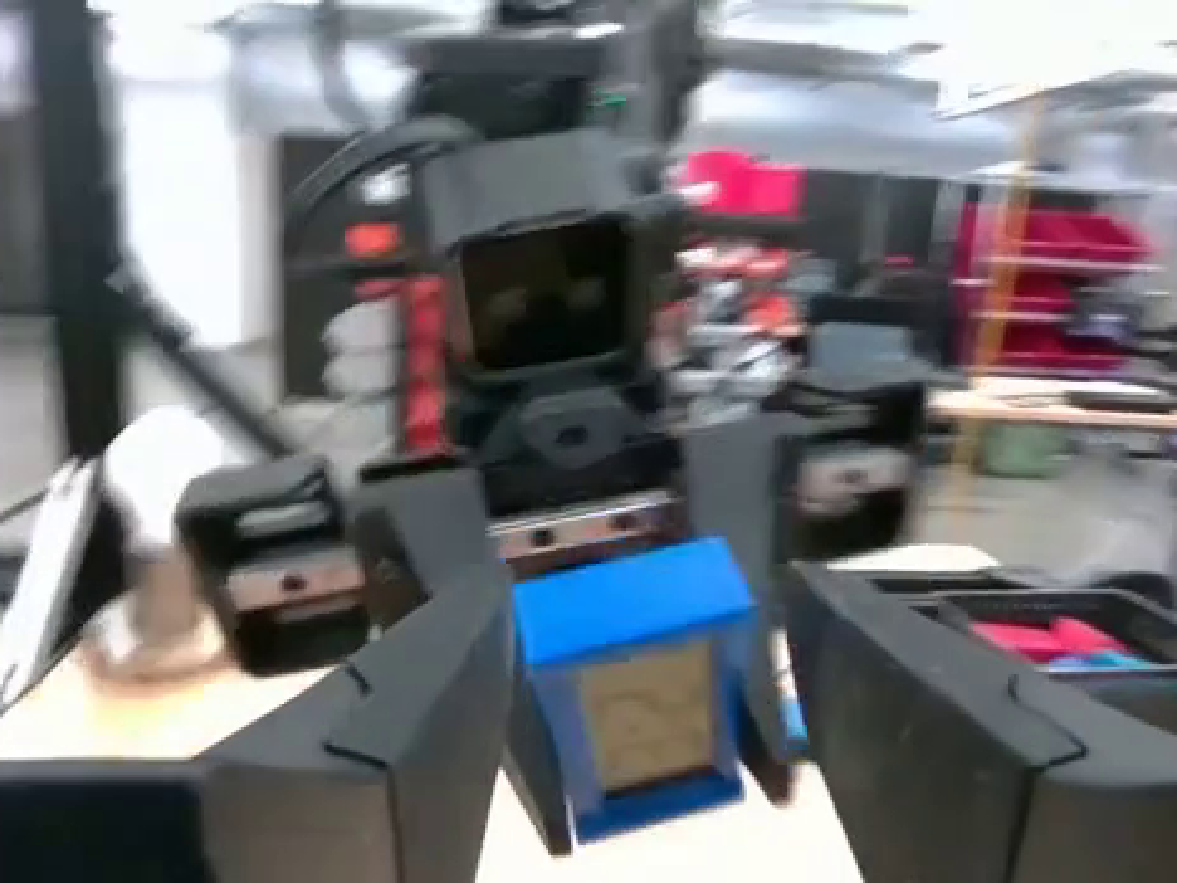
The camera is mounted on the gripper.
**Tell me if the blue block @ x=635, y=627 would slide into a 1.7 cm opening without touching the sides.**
no

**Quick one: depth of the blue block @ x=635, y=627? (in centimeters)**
About 10.3 cm from the camera.

